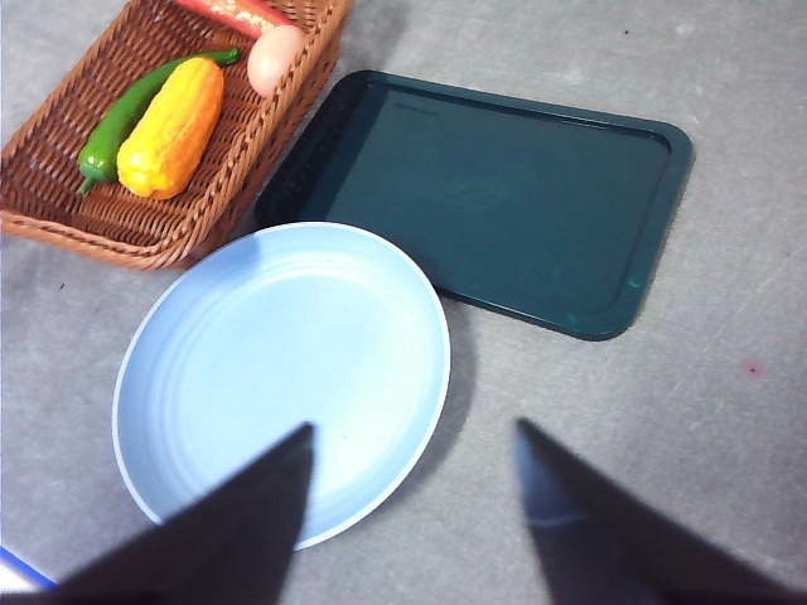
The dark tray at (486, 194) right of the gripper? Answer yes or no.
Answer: Yes.
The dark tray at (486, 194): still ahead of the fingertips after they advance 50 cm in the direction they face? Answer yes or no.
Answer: No.
